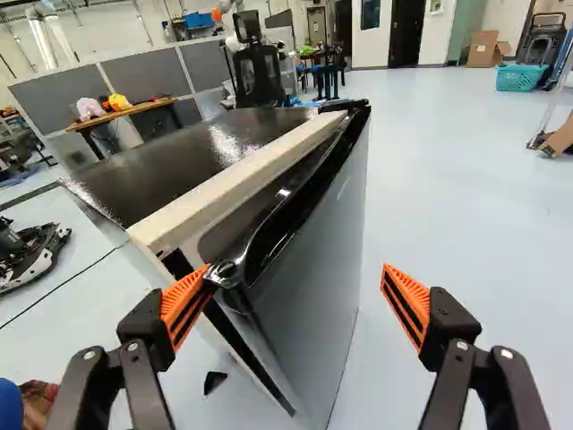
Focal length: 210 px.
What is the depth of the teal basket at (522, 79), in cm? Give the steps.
True size ≈ 35.1 cm
Endpoints: (522, 64), (522, 91)
Apparent size = 91 - 64 = 27 px
Distance = focal length · true size / apparent size = 210 · 35.1 / 27 = 273.0 cm
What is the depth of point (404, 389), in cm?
66.3
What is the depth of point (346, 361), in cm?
74.8
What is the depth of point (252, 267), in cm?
17.3
